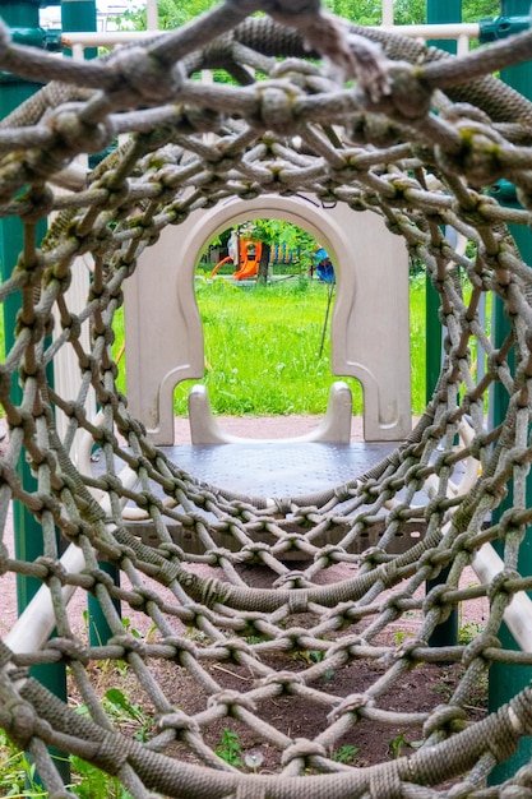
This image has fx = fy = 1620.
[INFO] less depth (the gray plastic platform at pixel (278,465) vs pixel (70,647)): Pixel (70,647).
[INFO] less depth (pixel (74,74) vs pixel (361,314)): Pixel (74,74).
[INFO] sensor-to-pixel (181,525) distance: 14 feet.
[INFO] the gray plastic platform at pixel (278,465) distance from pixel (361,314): 2 feet.
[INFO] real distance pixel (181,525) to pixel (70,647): 2 feet.
